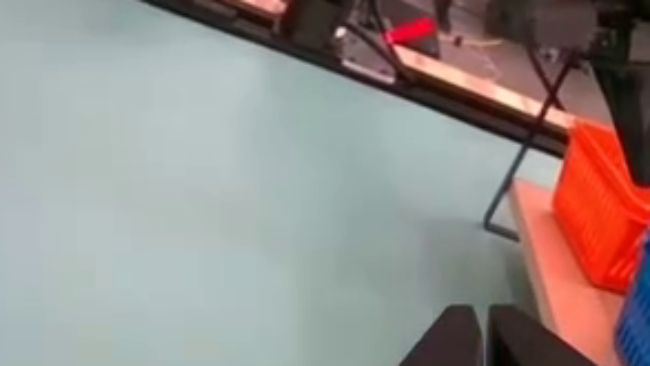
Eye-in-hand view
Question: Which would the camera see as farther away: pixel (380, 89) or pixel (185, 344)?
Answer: I think pixel (380, 89).

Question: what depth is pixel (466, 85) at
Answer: That's 693 millimetres.

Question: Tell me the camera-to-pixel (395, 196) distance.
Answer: 509 millimetres.

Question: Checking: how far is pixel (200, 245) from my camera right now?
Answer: Maybe 393 millimetres.

